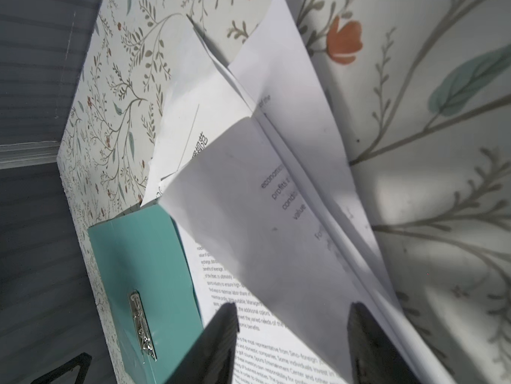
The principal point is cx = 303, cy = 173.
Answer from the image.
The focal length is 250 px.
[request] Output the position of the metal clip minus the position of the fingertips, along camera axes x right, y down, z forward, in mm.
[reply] (-234, 128, 281)
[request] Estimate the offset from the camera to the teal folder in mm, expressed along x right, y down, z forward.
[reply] (-204, 83, 326)
